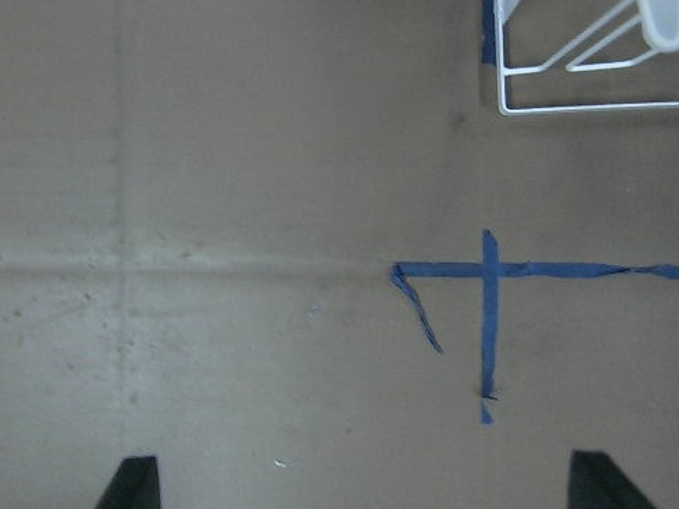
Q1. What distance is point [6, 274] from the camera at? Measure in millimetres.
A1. I'd say 470 mm.

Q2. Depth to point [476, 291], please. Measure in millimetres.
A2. Close to 454 mm.

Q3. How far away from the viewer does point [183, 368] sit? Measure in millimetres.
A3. About 468 mm.

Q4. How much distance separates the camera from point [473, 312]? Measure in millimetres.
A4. It's 455 mm away.

